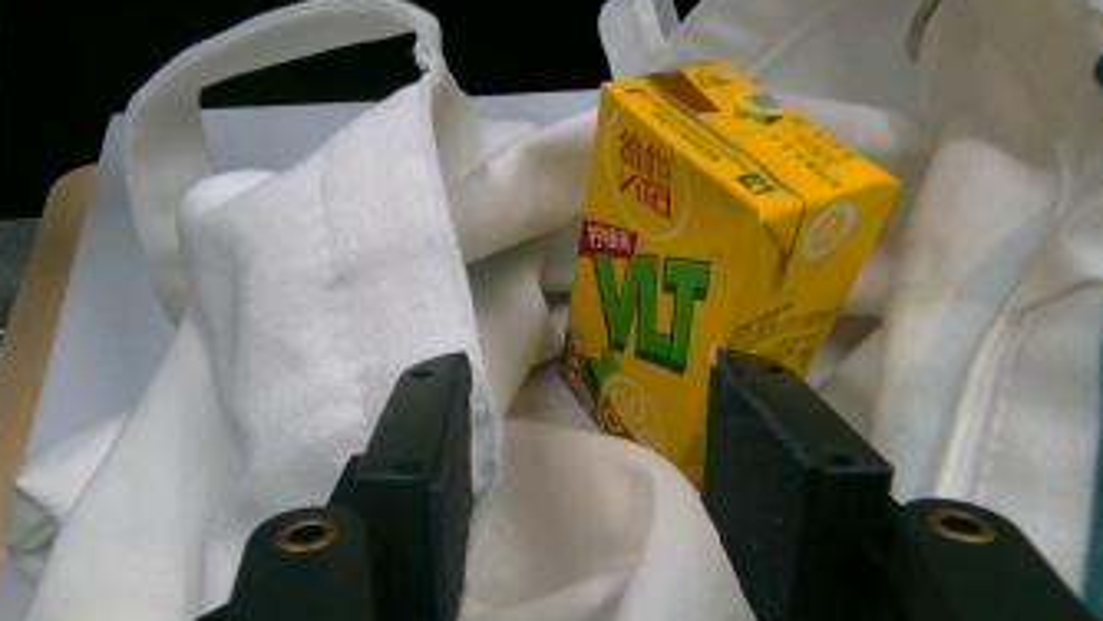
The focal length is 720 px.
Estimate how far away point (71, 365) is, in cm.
24.4
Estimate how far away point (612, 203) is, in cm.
19.1
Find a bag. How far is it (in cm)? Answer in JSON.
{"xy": [1005, 381], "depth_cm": 14.3}
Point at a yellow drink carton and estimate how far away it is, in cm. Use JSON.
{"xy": [738, 203], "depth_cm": 14.8}
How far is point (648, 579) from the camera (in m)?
0.156
